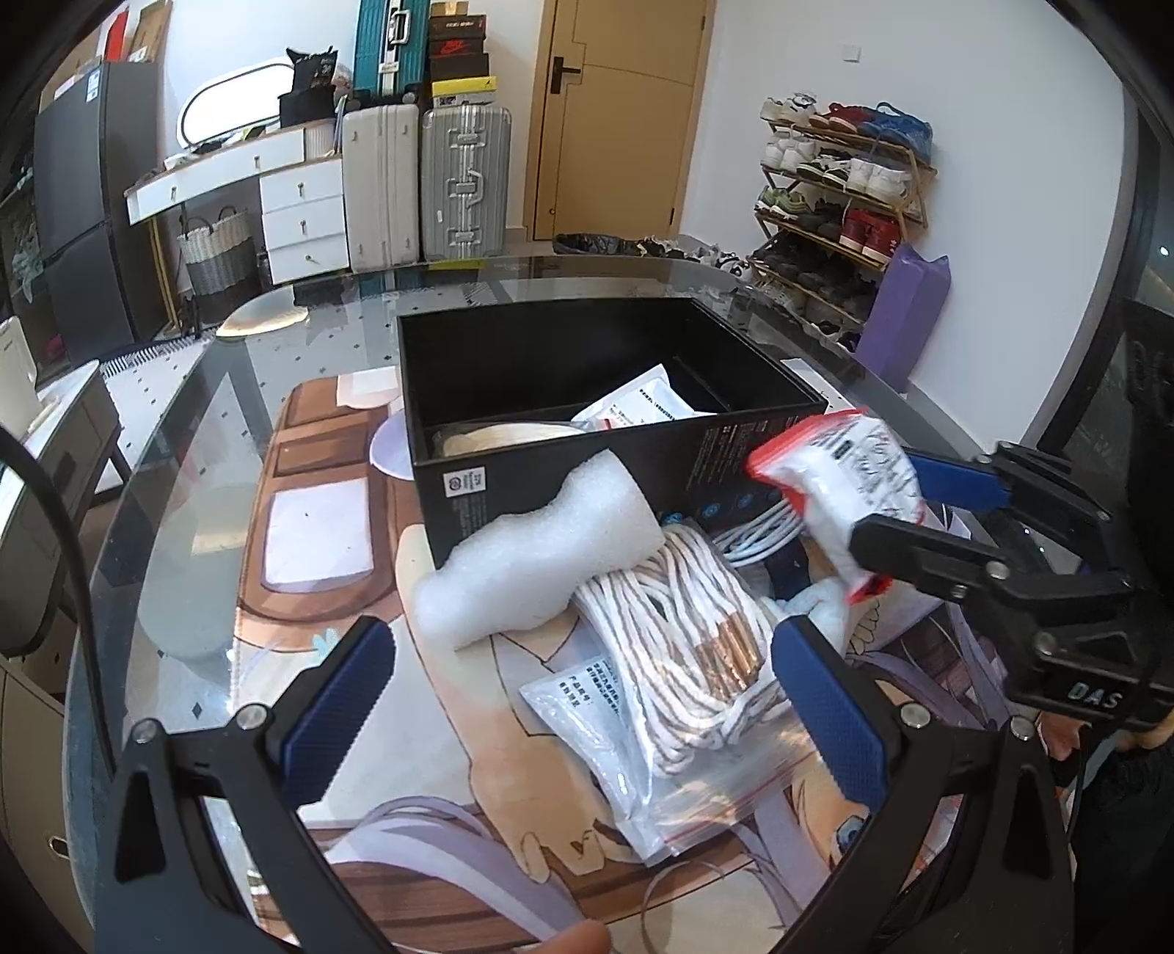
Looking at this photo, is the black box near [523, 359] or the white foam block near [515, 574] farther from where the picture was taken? The black box lies farther out.
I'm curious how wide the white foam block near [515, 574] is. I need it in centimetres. Roughly 4.0 cm.
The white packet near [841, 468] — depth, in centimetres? It's roughly 13.3 cm from the lens.
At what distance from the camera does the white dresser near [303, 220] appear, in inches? I'd estimate 50.2 in.
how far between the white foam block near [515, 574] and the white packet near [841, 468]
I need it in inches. I get 4.5 in.
